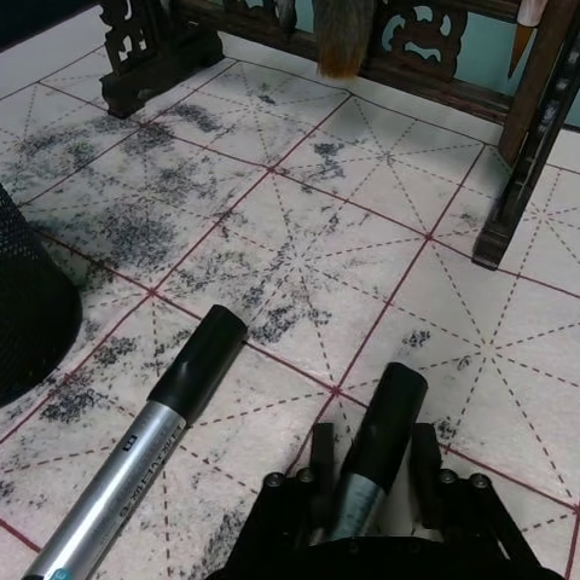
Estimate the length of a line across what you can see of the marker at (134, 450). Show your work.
Actual size ~ 1.8 cm
Edge pixels: (120, 440), (161, 469)
Apparent size = sqrt((161 - 120)**2 + (469 - 440)**2) = 50 px
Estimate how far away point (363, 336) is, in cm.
21.3
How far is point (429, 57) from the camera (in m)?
0.234
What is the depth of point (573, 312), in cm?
22.5
